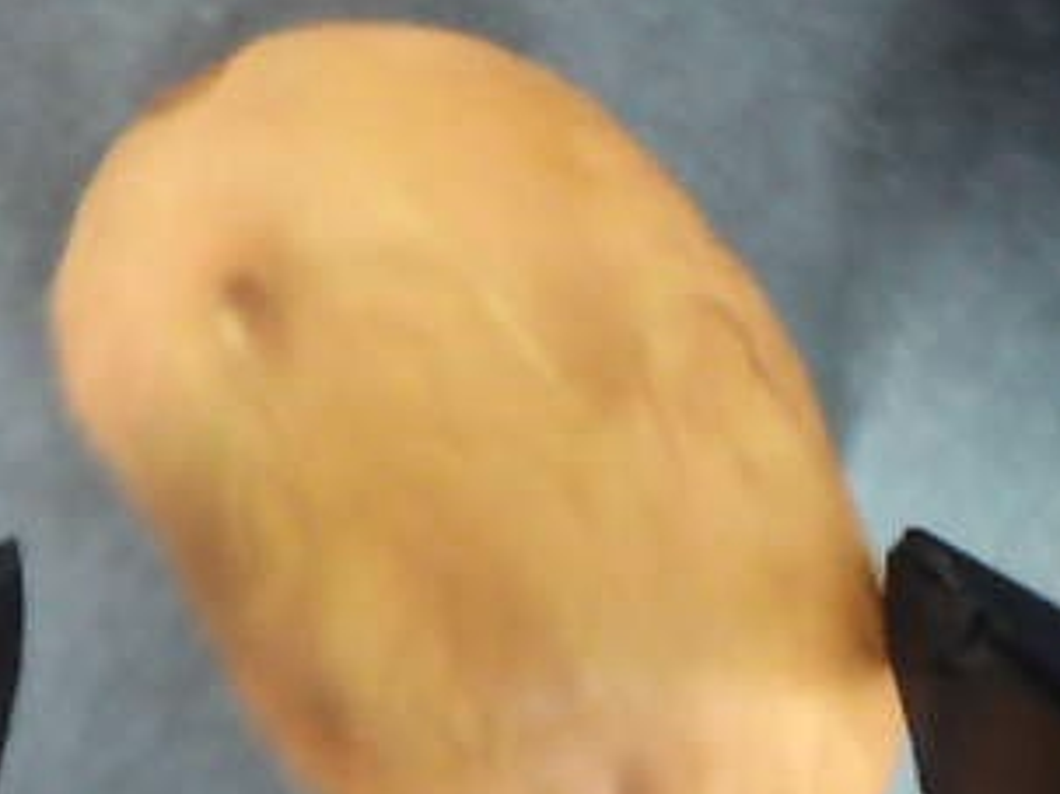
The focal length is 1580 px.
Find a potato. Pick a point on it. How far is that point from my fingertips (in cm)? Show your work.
Where the fingertips would meet: at (459, 589), depth: about 13.3 cm
Potato: at (460, 424), depth: about 12.2 cm
Ahead = object depth - fingertip depth = 12.2 - 13.3 = -1.1 cm
Right of the fingertips: about 0.0 cm
Down from the fingertips: about -1.5 cm
Distance = sqrt(ahead^2 + right^2 + down^2) = sqrt((-1.1)^2 + 0.0^2 + (-1.5)^2) = 1.9 cm
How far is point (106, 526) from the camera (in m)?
0.174
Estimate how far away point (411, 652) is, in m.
0.124
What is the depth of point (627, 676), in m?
0.125
